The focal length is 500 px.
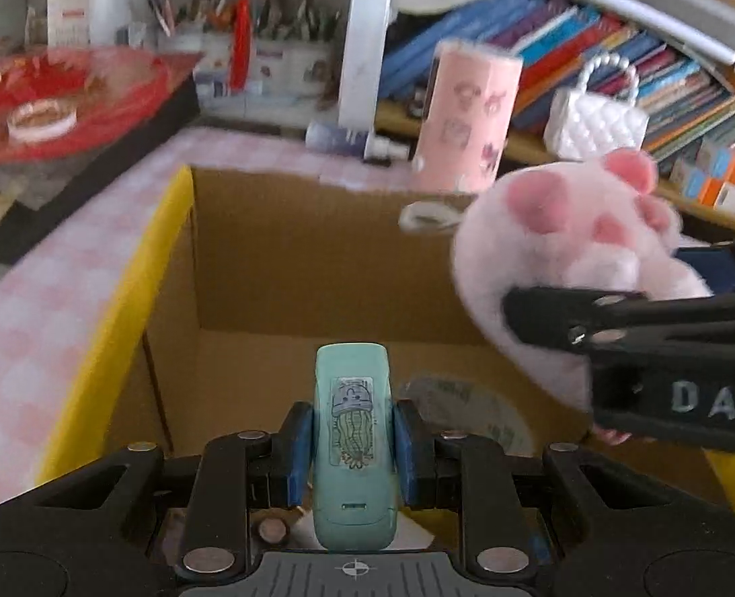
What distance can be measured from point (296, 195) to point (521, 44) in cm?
44.7

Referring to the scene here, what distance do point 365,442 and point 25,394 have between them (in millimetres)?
244

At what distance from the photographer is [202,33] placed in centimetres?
65.0

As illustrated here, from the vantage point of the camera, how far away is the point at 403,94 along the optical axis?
1.933ft

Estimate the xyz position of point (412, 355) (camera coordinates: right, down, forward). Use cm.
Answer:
(3.0, 3.7, 32.7)

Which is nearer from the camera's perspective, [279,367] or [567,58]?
[279,367]

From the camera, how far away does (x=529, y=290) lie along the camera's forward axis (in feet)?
0.46

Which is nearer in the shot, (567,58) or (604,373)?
(604,373)

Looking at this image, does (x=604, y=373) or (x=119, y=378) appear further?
(x=119, y=378)

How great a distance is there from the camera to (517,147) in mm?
568

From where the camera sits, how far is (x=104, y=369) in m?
0.14

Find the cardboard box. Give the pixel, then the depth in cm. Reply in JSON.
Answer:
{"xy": [290, 286], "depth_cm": 29.7}

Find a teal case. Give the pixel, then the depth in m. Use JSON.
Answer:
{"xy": [352, 433], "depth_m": 0.125}

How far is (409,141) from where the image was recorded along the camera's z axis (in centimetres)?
58.4

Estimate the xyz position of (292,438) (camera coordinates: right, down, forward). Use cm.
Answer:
(-1.7, 3.2, 11.0)

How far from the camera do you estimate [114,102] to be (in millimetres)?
473

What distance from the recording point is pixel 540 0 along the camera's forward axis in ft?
1.68

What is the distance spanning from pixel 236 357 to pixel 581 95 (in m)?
0.48

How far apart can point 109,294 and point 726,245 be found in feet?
1.20
